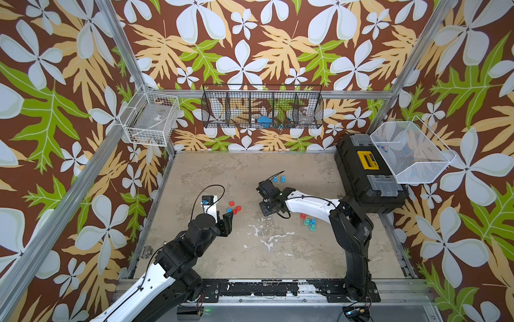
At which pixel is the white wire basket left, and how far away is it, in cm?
(150, 119), 87.0 cm
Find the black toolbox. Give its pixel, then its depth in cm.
(369, 184), 86.2 cm
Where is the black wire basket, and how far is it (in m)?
(251, 106), 0.990 m
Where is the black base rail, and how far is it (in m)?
(329, 291), 0.755 m
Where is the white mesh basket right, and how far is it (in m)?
(414, 156), 0.831 m
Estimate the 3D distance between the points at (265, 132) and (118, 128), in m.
0.716
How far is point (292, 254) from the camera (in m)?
0.853
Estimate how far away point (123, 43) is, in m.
0.774
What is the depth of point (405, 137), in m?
0.888
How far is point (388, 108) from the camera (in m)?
1.005
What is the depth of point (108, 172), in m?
0.725
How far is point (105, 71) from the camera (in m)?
0.717
